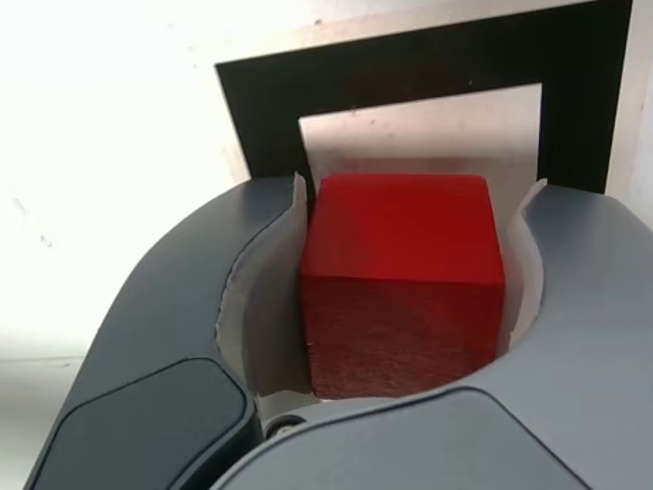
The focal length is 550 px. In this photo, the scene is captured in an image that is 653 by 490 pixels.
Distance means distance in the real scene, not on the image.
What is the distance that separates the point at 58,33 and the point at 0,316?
12.6cm

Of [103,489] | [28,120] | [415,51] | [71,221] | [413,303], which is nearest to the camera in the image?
[103,489]

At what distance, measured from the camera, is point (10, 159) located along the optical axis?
161 mm

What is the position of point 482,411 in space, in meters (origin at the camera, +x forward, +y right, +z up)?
(0.061, 0.017, -0.018)

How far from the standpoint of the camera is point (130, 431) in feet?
0.221

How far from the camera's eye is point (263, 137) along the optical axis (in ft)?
0.491

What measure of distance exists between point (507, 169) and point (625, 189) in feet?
0.108

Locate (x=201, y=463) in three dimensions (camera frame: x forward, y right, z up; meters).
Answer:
(0.063, -0.014, -0.025)

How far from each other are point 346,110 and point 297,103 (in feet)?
0.043

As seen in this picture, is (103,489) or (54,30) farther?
(54,30)

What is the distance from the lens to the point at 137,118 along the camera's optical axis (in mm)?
149

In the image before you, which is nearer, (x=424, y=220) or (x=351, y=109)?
(x=424, y=220)

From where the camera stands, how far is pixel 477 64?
13.2cm

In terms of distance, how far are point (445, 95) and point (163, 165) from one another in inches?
3.19

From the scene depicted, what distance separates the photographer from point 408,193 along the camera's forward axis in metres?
0.129

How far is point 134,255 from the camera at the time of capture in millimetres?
182

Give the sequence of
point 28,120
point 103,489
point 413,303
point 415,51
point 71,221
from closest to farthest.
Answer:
point 103,489 < point 413,303 < point 415,51 < point 28,120 < point 71,221

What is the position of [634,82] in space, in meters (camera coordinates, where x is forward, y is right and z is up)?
(0.133, 0.074, 0.039)

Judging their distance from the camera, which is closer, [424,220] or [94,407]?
[94,407]

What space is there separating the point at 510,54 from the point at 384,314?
0.070 meters

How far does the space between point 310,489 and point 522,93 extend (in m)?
0.113

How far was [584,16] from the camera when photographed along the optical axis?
12.3 centimetres

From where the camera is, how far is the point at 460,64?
133 mm
